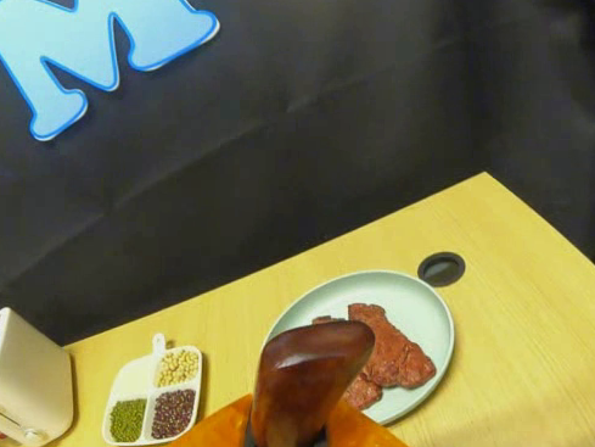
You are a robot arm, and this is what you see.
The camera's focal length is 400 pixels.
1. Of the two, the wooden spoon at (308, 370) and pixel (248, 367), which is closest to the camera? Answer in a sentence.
Of the wooden spoon at (308, 370) and pixel (248, 367), the shallower in depth is the wooden spoon at (308, 370).
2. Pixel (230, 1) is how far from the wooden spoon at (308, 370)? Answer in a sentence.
Pixel (230, 1) lies at a distance from the wooden spoon at (308, 370) of about 584 millimetres.
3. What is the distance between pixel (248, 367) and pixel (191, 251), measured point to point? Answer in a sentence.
In the real scene, pixel (248, 367) and pixel (191, 251) are separated by 299 millimetres, point to point.
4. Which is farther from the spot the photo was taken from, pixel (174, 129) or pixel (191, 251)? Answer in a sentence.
Given pixel (174, 129) and pixel (191, 251), the farther one from the lens is pixel (191, 251).
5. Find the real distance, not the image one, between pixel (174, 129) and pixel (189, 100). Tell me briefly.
Going straight from pixel (174, 129) to pixel (189, 100) covers 56 millimetres.
